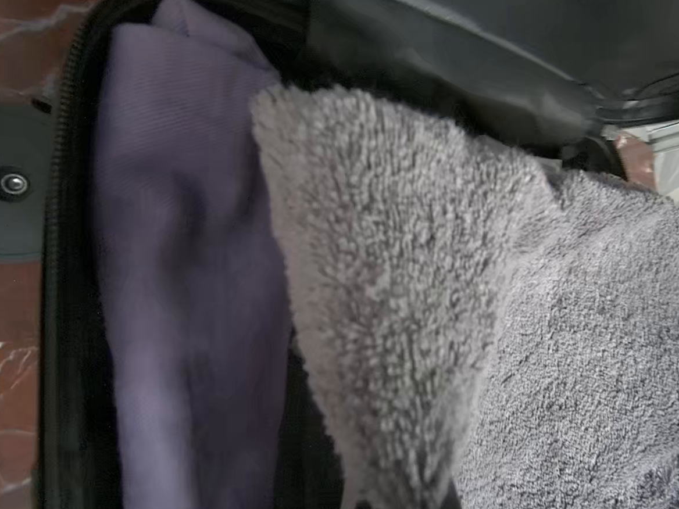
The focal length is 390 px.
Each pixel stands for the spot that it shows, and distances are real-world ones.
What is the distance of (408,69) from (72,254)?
147 mm

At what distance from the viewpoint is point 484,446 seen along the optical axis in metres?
0.18

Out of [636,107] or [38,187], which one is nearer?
[38,187]

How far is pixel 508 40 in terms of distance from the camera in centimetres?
20.4

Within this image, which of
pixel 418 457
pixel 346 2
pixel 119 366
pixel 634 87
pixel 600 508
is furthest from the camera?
pixel 634 87

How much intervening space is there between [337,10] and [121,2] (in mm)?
75

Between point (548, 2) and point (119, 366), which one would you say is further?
point (548, 2)

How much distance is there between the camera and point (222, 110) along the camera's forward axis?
0.498 feet

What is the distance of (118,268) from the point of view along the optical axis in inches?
5.42

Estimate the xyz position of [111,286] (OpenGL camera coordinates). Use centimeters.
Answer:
(-6.9, -0.9, -13.7)

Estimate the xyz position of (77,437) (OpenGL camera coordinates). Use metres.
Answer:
(-0.068, -0.045, -0.121)

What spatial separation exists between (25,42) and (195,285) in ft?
0.52

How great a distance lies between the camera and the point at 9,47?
214 mm

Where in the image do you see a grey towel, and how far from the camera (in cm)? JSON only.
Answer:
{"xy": [520, 316], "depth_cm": 17.8}

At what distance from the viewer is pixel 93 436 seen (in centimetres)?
12.7

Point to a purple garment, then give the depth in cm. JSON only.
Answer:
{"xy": [181, 255], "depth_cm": 14.7}

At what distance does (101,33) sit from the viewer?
140mm

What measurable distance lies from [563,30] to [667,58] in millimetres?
81

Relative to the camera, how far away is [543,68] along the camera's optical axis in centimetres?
22.4
